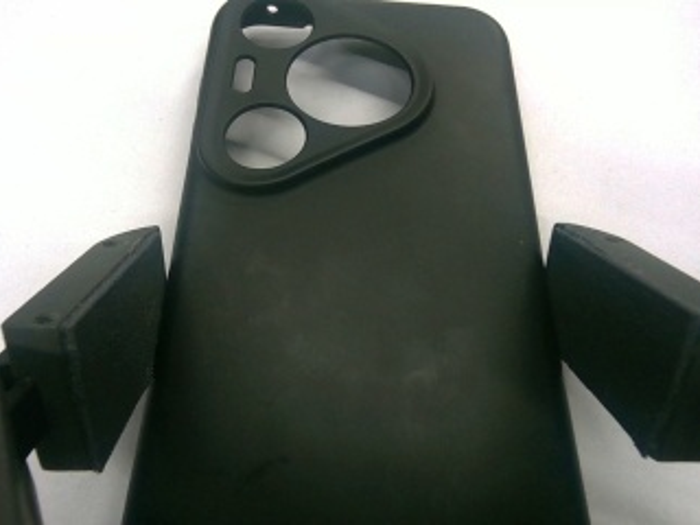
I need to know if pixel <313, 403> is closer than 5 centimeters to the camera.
no
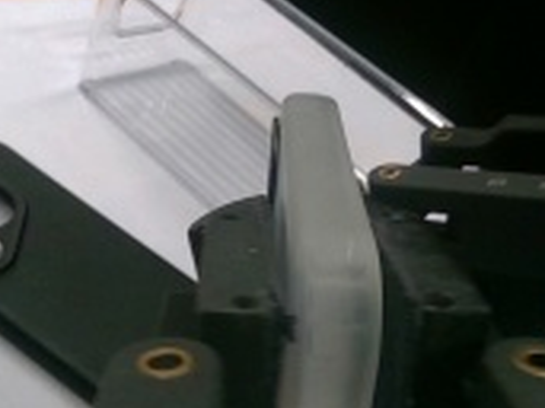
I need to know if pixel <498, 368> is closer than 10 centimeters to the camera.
yes
